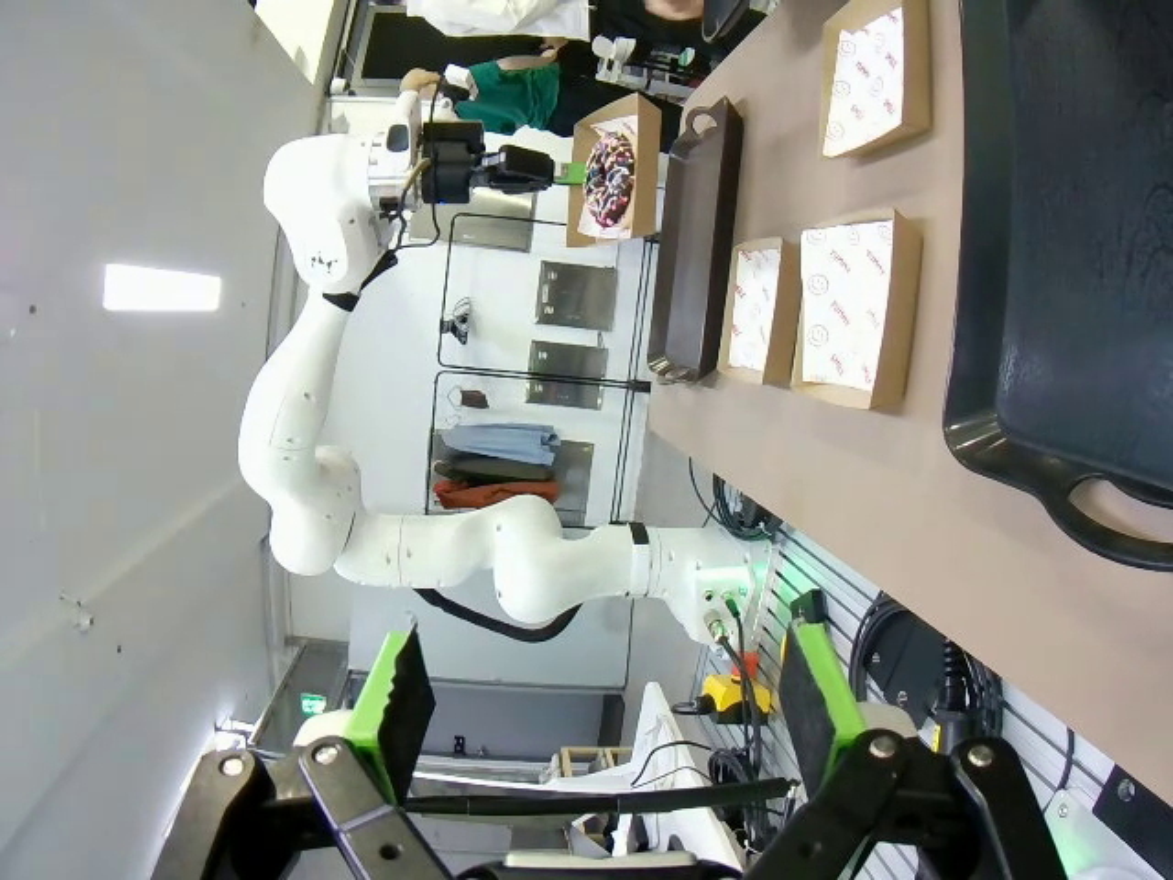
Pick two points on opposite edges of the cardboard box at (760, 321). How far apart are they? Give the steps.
True size ~ 14.8 cm
Edges: (753, 381), (771, 240)
Size in pixels = sqrt((771 - 753)**2 + (381 - 240)**2) = 142 px
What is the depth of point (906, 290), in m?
0.42
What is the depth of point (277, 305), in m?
3.73
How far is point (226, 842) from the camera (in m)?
0.07
